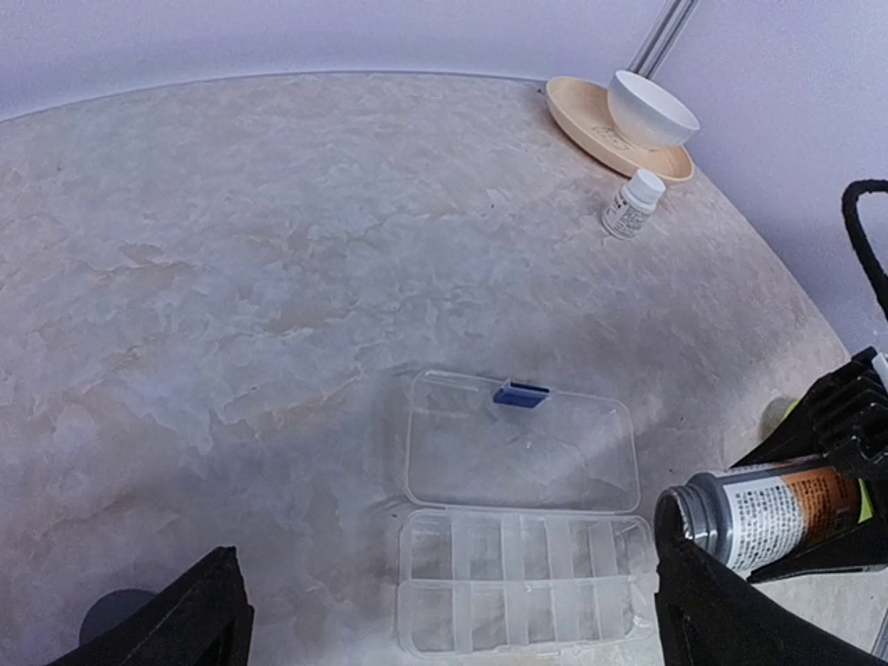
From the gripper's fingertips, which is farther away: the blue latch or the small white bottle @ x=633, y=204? The small white bottle.
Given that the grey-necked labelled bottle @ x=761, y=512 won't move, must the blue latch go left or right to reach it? Right.
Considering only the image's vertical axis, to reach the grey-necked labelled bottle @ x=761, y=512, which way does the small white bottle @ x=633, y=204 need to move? Down.
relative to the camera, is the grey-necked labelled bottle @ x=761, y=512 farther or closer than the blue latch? Closer.
